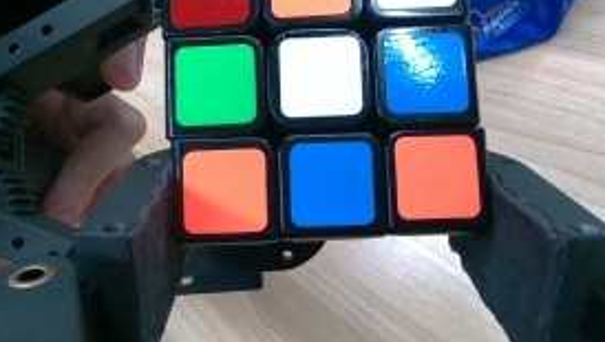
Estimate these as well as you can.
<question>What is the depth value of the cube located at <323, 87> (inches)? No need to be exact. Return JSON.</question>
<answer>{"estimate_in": 3}</answer>
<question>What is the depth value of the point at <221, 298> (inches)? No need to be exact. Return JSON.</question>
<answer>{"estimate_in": 9}</answer>
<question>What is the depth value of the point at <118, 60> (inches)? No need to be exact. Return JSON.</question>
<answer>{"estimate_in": 6}</answer>
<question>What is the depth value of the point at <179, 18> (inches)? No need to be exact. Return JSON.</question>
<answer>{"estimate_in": 3}</answer>
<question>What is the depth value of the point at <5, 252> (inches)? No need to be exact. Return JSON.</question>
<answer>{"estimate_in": 5}</answer>
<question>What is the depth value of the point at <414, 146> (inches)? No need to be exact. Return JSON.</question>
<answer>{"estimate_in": 3}</answer>
